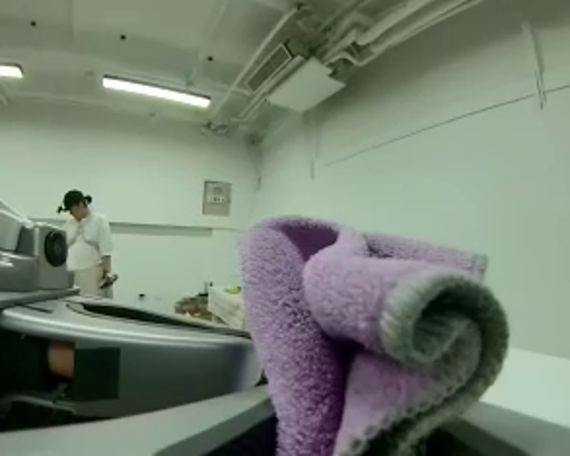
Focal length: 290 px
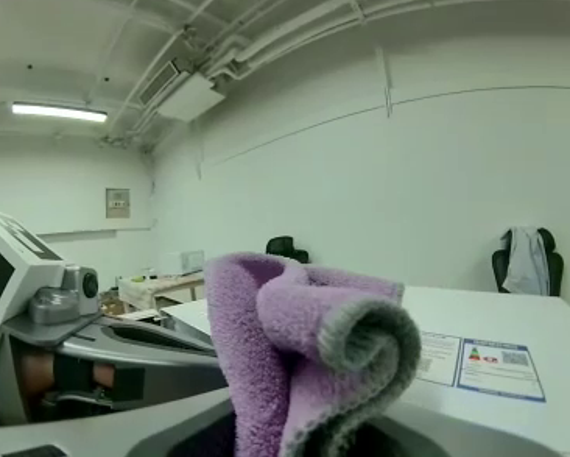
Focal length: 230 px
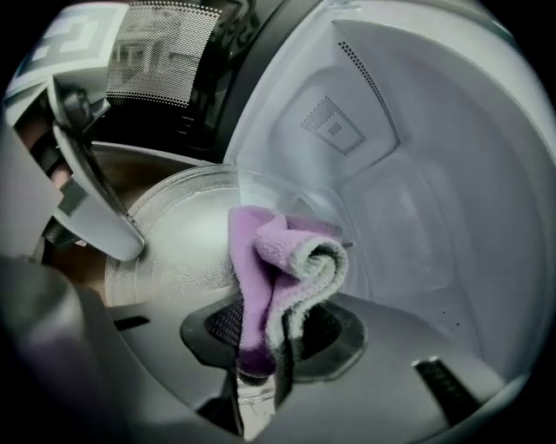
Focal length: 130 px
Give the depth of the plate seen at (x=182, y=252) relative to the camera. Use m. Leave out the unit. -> 0.11
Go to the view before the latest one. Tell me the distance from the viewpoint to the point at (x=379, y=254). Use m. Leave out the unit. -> 1.77
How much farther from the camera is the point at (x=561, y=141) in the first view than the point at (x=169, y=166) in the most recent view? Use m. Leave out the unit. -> 1.06
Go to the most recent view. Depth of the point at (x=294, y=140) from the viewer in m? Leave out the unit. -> 0.18
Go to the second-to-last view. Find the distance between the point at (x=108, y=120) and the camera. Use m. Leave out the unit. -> 3.19
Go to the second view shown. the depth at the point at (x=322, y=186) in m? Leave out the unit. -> 2.13
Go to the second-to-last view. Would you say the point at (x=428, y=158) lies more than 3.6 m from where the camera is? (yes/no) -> no
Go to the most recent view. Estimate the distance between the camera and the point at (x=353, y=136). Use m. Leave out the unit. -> 0.19
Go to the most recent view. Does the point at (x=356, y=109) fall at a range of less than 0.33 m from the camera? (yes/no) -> yes
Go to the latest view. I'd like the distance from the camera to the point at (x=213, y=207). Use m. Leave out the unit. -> 0.13
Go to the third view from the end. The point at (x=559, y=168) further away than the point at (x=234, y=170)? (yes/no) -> no
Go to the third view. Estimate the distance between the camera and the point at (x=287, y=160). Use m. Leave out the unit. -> 0.20
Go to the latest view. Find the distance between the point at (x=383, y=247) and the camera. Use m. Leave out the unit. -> 0.23
